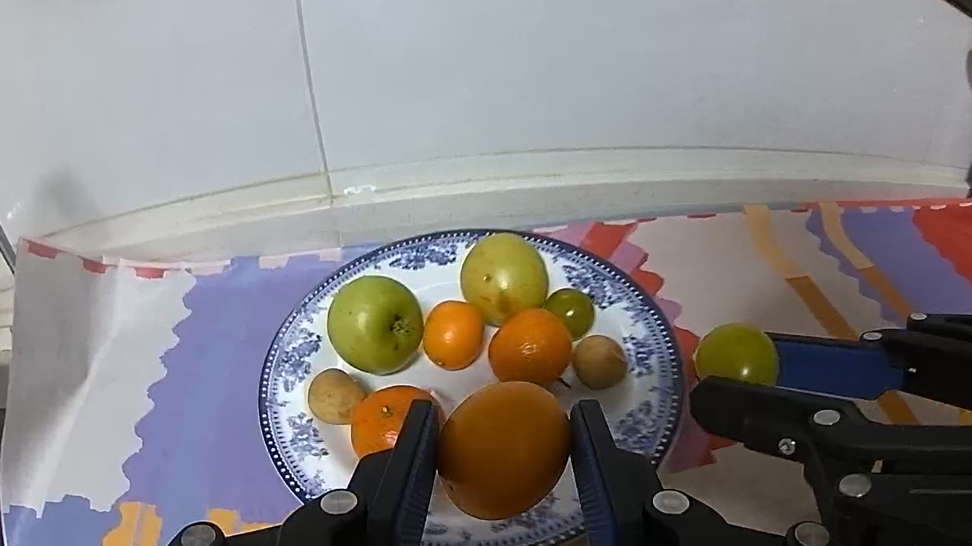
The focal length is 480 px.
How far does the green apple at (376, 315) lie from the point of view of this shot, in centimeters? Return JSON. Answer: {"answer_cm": 22}
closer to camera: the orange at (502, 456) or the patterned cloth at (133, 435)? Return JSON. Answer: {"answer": "orange"}
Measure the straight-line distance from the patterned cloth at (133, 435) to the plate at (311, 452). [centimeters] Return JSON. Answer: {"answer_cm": 13}
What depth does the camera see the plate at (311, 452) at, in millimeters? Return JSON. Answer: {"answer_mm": 198}
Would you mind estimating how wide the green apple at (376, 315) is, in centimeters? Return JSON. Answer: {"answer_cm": 5}
